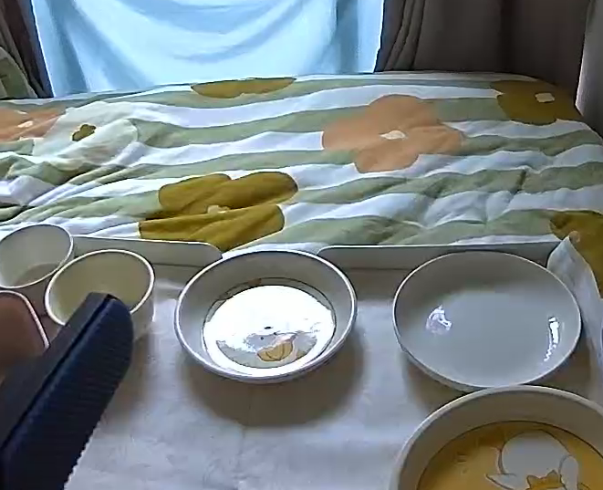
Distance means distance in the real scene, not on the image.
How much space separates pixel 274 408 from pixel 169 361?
118mm

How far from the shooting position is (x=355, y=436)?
448 millimetres

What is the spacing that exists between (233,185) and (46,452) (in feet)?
3.26

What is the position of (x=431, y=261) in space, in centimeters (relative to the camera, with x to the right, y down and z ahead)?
(13.4, 1.9, 57.7)

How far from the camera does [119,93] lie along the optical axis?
1.41 meters

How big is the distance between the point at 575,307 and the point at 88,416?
483 mm

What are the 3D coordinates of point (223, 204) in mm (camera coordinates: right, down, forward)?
(-144, -72, 1035)

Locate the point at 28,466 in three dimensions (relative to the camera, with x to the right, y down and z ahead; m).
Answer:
(-0.045, 0.038, 0.080)

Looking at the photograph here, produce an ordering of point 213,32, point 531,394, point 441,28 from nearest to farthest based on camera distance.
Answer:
point 531,394 < point 441,28 < point 213,32

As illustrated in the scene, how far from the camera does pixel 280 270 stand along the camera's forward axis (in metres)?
0.60

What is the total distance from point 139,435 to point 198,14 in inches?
55.33

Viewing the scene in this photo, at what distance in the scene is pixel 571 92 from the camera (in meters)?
1.40

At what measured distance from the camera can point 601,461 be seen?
14.74 inches

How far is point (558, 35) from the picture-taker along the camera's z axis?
1316 millimetres

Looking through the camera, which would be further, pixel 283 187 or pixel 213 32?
pixel 213 32

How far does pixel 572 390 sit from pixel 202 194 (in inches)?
30.47

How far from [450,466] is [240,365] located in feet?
0.70

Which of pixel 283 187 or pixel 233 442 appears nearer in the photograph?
pixel 233 442

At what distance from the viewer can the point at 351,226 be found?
3.078 ft

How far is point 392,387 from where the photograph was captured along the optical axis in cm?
48.6

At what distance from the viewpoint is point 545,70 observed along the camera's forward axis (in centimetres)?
139.6

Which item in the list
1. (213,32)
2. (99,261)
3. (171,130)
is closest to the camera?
(99,261)

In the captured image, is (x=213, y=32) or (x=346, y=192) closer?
(x=346, y=192)
